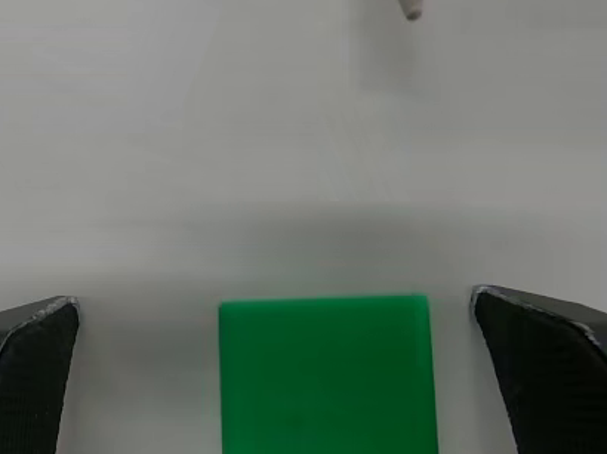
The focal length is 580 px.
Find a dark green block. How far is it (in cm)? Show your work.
Location: (329, 398)
Opposite edges: (222, 410), (434, 402)
Size in pixels = sqrt((434 - 222)^2 + (410 - 402)^2) = 212 px
Real size: about 3.1 cm
Depth = focal length * real size / size in pixels = 580 * 3.1 / 212 = 8.5 cm
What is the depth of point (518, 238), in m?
0.10
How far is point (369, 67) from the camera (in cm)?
10.2
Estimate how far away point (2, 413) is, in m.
0.07
